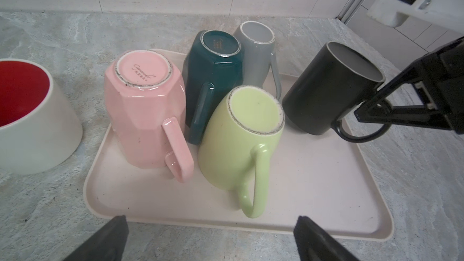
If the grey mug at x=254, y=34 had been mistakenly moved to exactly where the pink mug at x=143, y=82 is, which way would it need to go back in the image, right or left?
Right
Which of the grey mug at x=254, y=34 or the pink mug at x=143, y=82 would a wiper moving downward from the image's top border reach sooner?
The grey mug
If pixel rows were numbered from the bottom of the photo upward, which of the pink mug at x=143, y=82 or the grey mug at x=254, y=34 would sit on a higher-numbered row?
The grey mug
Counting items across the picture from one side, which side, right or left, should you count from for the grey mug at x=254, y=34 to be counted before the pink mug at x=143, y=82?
Right
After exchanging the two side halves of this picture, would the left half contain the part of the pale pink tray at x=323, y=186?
Yes
